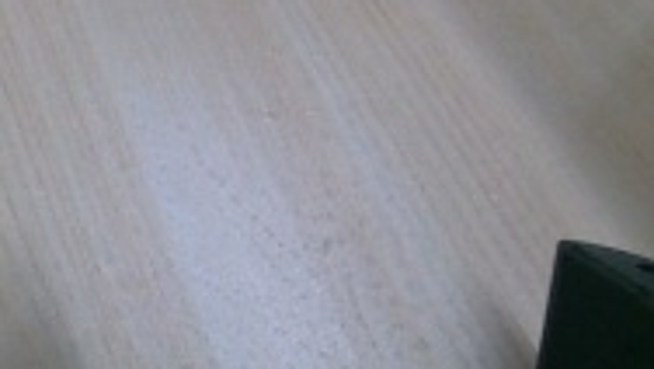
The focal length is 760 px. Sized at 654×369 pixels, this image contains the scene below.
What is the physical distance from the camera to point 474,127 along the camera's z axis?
0.436ft

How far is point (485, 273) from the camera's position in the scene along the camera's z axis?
11.8cm

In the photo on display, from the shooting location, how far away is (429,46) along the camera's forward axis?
0.141m

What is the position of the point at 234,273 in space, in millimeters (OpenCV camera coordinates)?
(-14, 13, 111)

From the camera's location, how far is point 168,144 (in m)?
0.121

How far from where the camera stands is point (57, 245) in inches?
4.26

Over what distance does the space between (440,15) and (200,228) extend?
0.204 feet

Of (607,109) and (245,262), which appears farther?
(607,109)

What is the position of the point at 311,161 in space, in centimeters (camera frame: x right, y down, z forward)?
(-0.3, -0.3, 12.4)

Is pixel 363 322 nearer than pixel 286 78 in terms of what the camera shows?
Yes

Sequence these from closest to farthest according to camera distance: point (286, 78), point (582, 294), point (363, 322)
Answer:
point (582, 294) < point (363, 322) < point (286, 78)

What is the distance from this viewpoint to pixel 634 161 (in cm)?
13.4

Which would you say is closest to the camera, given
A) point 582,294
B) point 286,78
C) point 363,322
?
point 582,294

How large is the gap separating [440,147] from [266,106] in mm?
29

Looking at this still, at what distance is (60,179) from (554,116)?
0.082 metres

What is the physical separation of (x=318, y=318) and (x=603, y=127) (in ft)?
0.199

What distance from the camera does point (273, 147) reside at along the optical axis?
124 millimetres

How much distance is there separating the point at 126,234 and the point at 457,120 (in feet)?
0.191

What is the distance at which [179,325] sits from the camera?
0.105m

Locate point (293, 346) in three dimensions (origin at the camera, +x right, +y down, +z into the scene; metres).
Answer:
(-0.005, 0.023, 0.106)

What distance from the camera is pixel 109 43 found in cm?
13.1

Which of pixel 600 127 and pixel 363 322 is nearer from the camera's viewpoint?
pixel 363 322

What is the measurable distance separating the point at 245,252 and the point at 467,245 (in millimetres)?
34
